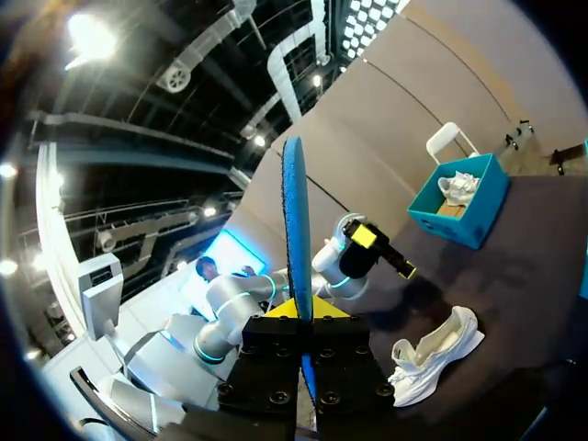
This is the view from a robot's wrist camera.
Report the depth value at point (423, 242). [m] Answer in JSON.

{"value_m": 0.74}

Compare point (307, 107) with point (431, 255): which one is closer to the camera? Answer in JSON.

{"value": "point (431, 255)"}

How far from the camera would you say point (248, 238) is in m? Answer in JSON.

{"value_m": 2.18}

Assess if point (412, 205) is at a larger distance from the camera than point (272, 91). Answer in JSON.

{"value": false}

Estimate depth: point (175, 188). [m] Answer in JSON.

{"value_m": 4.43}

